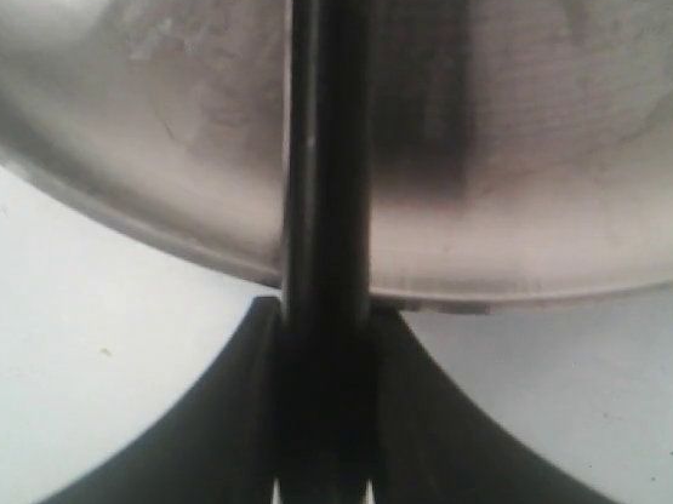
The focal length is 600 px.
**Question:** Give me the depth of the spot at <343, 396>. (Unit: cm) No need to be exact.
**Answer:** 10cm.

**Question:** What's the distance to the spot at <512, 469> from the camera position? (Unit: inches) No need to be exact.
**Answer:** 3in.

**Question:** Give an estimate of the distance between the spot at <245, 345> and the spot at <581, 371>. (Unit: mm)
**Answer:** 78mm.

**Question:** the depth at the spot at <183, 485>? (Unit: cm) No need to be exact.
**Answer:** 6cm.

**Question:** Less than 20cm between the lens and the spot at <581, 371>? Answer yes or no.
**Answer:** Yes.

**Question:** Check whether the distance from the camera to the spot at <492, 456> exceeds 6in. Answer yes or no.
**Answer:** No.

